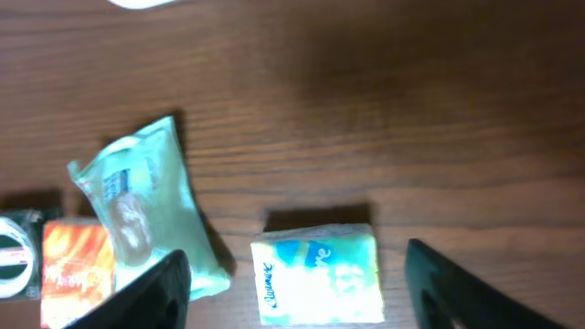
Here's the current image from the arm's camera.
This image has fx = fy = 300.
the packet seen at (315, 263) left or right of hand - right
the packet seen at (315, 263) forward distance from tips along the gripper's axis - 2 in
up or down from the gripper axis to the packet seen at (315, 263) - down
